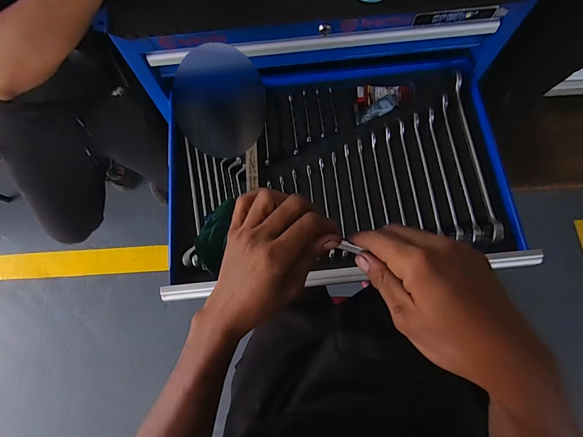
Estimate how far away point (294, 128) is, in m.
0.651
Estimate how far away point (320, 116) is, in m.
0.656
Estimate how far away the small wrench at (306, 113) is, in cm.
65.6
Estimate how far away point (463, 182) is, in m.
0.593
